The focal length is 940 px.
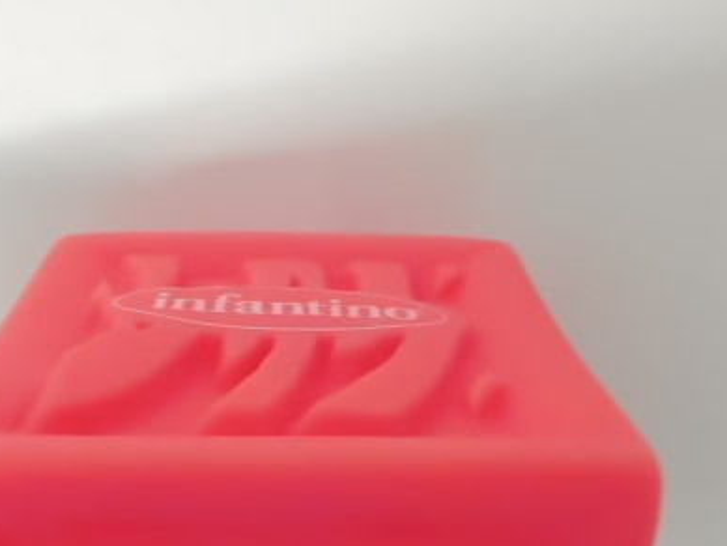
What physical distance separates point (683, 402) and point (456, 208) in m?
0.044

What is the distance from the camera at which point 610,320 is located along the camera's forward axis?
0.448 feet

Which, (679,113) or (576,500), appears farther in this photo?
(679,113)

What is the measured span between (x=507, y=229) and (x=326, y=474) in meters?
0.069

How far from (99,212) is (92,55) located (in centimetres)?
2.1

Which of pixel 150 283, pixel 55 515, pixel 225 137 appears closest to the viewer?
pixel 55 515

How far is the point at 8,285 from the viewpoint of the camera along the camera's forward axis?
129mm

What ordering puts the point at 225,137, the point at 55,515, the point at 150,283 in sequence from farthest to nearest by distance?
1. the point at 225,137
2. the point at 150,283
3. the point at 55,515

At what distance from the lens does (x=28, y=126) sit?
12.3 cm

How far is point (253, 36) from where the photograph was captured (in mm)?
122

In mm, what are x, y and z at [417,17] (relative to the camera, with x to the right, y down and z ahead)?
(7, -33, 122)

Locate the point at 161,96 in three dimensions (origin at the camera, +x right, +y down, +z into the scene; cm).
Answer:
(-2.7, -2.3, 12.3)

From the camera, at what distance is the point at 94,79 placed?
12.2 cm

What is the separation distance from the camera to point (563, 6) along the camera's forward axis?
12.3 cm

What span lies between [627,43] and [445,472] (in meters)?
0.075

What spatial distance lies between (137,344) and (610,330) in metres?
0.078

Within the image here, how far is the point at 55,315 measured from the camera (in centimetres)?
8.7

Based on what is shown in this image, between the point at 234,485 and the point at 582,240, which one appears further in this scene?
the point at 582,240

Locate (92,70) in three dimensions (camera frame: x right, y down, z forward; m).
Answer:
(-0.035, -0.027, 0.121)

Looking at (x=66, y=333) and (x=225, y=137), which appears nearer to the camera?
(x=66, y=333)

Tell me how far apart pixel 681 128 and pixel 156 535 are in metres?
0.091

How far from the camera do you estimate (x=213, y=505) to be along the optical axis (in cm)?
6.9

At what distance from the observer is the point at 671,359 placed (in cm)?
13.9
